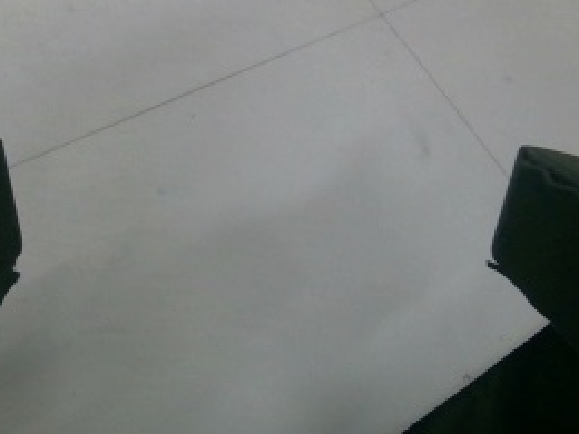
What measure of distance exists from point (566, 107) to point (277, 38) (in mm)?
98

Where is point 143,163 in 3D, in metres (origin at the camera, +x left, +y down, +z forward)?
(0.039, -0.014, 0.126)

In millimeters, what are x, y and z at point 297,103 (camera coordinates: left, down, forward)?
(-2, -34, 144)

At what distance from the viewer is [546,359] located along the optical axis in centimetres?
13.6

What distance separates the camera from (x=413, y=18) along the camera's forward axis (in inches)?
6.59

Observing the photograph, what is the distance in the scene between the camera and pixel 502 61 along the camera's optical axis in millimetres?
170

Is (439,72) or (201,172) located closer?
(201,172)

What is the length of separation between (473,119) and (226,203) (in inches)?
3.32

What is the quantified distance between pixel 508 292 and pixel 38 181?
0.129 meters

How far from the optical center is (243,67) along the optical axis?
144mm

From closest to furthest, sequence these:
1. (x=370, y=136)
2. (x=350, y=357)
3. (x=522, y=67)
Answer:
(x=350, y=357), (x=370, y=136), (x=522, y=67)

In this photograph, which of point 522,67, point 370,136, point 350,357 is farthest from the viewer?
point 522,67

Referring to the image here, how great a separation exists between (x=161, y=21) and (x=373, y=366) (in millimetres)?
116

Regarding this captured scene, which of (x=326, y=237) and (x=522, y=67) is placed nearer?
(x=326, y=237)

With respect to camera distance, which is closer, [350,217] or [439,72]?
[350,217]

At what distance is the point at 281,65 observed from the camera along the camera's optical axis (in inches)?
5.83

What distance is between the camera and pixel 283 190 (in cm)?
13.3

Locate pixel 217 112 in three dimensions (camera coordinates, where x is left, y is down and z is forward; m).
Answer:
(0.021, -0.030, 0.137)

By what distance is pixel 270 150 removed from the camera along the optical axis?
0.449 ft

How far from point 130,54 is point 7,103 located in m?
0.037

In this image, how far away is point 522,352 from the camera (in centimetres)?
13.5

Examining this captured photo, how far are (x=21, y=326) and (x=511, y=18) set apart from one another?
0.603 feet

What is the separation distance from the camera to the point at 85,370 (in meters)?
0.105
